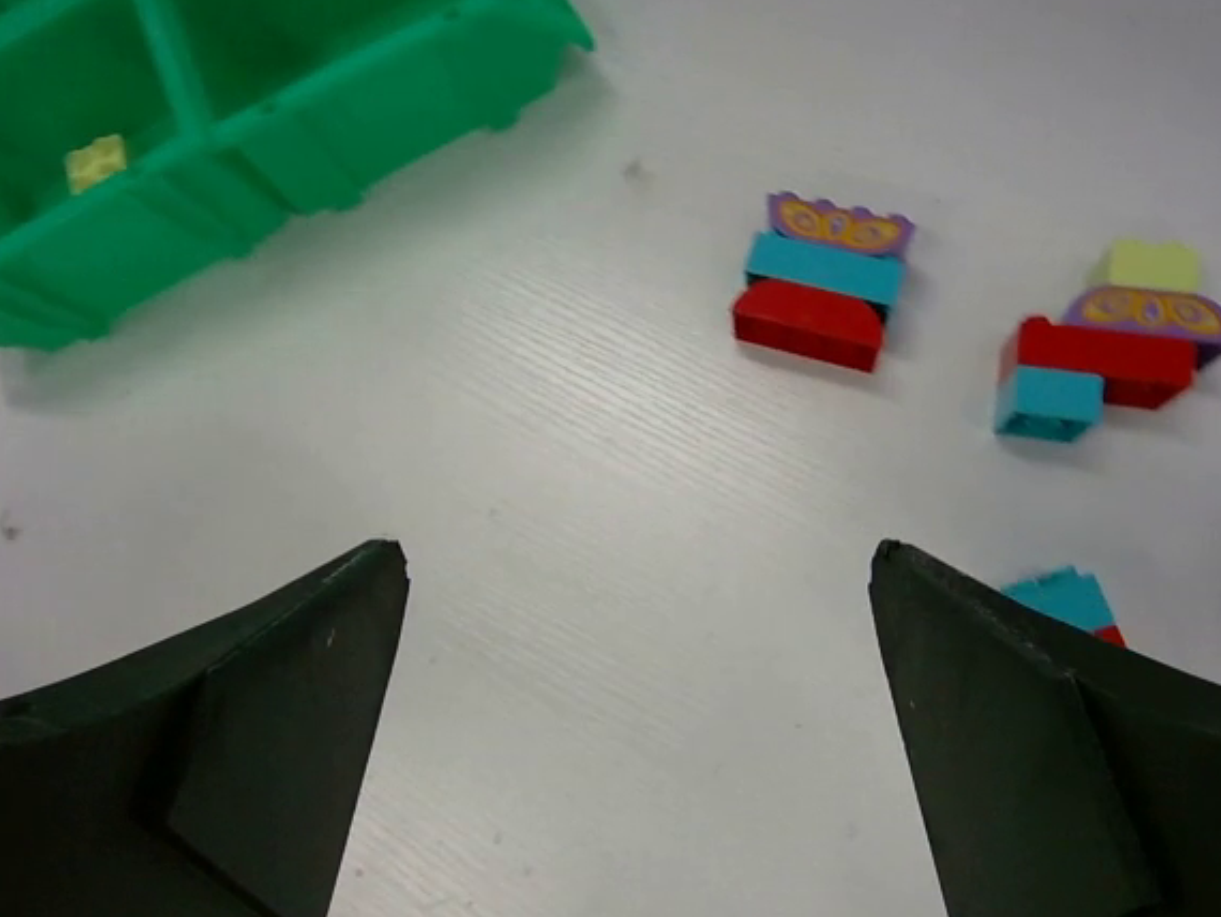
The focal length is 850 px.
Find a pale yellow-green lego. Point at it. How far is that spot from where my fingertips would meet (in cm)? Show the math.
Where the fingertips would meet: pixel (633, 560), depth ≈ 14.9 cm
Pale yellow-green lego: pixel (1134, 264), depth ≈ 32.8 cm
Forward = object depth − fingertip depth = 32.8 − 14.9 = 17.9 cm
Right of the fingertips ≈ 19.6 cm
Down from the fingertips ≈ -9.1 cm
Straight-line distance = √(forward² + right² + down²) = √(17.9² + 19.6² + (-9.1)²) = 28.1 cm
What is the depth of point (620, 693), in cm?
34.4
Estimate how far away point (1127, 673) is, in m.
0.085
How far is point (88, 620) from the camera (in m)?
0.392
